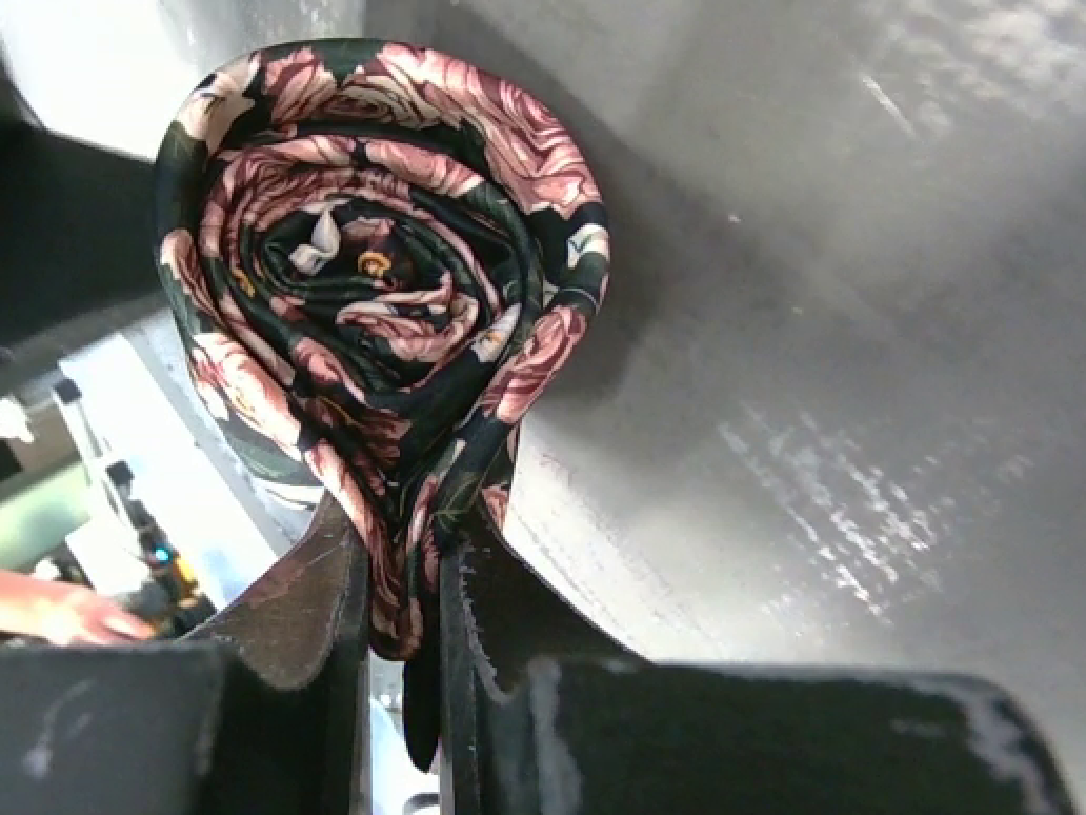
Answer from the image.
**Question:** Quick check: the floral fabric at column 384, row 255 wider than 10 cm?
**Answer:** no

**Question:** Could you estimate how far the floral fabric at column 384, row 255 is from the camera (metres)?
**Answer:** about 0.137 m

